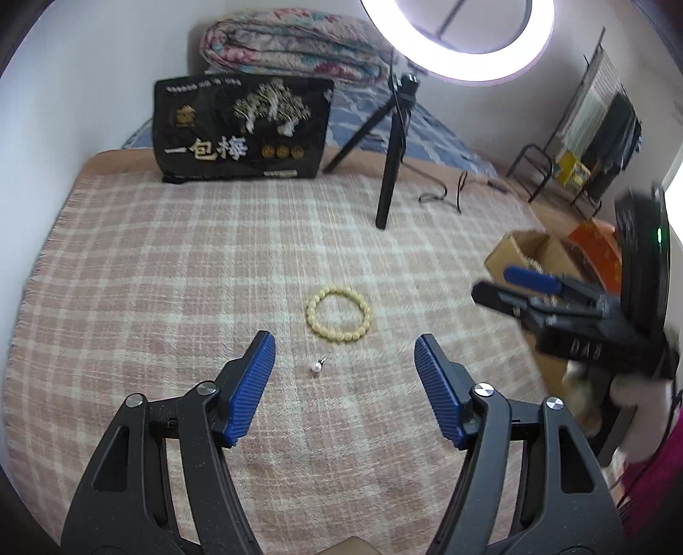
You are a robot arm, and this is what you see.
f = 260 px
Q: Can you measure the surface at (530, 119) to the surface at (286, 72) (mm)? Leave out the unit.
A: 1905
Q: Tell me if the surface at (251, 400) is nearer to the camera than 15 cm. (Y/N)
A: Y.
